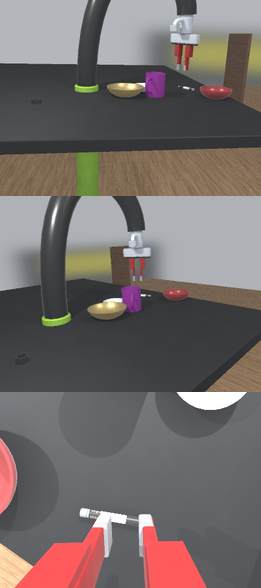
**Question:** please estimate depth for the pen located at (114, 516)
I need it in millimetres.
**Answer:** 229 millimeters

**Question:** Please tell me the depth of the point at (188, 536) as seen from the camera. I need it in millimetres.
**Answer:** 243 millimeters

**Question:** How far off is the point at (74, 405) from whoever took this picture? I need it in millimetres.
**Answer:** 214 millimeters

**Question:** Say whether the point at (106, 564) is located less than 500 millimeters from the camera that shot this.
**Answer:** yes

**Question:** depth of the point at (100, 496)
I need it in millimetres.
**Answer:** 234 millimeters

